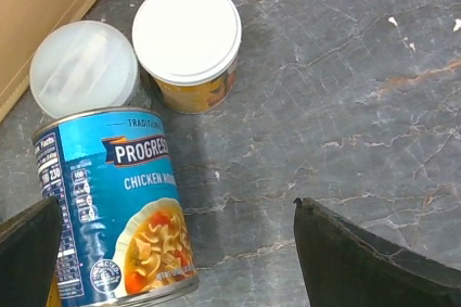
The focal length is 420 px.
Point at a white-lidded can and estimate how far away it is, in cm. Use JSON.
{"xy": [187, 25], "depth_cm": 25.3}
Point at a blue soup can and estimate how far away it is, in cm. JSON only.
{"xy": [102, 158], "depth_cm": 23.3}
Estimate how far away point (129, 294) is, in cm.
21.9
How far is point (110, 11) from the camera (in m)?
0.340
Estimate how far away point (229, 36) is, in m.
0.249
